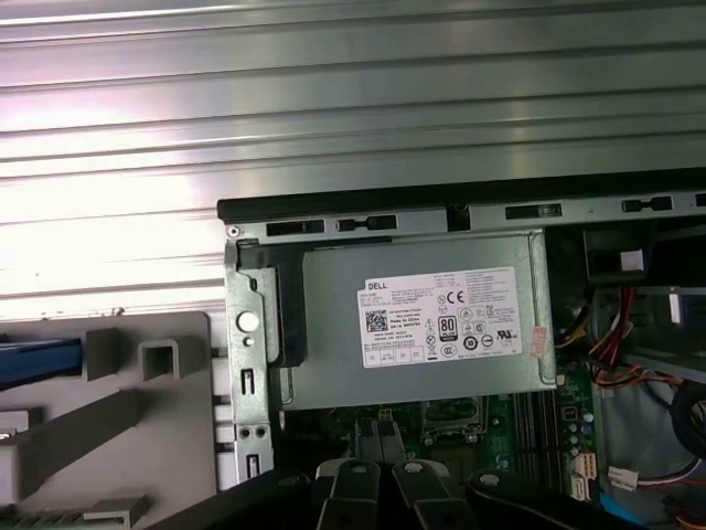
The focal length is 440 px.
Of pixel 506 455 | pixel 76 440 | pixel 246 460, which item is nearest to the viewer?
pixel 246 460

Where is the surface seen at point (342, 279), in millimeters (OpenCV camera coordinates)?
(-5, 4, 211)

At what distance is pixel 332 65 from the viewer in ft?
1.242

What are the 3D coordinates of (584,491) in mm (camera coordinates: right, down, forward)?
(183, 175, 341)

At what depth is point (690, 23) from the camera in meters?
0.382

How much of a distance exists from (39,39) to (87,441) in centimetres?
34.4

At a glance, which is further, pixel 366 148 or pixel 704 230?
pixel 366 148

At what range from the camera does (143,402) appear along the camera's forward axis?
0.361m

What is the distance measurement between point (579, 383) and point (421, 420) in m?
0.132

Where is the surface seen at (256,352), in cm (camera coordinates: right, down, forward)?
(-4.3, 3.7, 19.5)

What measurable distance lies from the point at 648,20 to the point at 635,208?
0.954 ft

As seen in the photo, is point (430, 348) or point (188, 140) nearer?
point (430, 348)

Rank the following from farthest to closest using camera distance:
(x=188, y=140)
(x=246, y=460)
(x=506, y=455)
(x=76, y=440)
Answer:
(x=188, y=140) > (x=506, y=455) > (x=76, y=440) > (x=246, y=460)

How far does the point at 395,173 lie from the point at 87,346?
279 mm

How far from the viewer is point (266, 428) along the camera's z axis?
19.4cm

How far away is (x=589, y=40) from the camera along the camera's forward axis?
38.0 cm

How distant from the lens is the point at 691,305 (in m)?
0.353

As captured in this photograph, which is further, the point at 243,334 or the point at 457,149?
the point at 457,149

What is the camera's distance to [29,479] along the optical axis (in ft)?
0.750

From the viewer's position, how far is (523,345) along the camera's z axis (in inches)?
8.30

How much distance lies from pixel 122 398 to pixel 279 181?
0.217 metres

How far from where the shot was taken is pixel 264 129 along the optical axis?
1.234ft

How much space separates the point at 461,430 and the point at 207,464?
209 millimetres
